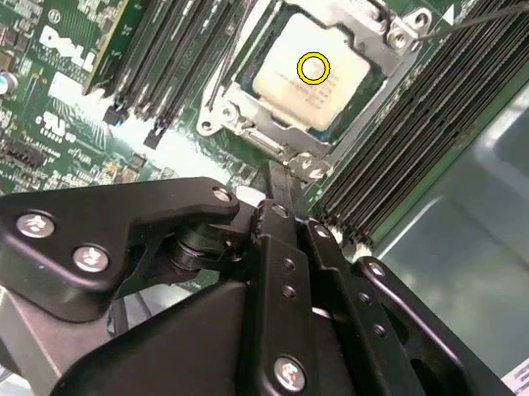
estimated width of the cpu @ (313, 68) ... 4.4 cm
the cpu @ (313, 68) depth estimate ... 17.7 cm
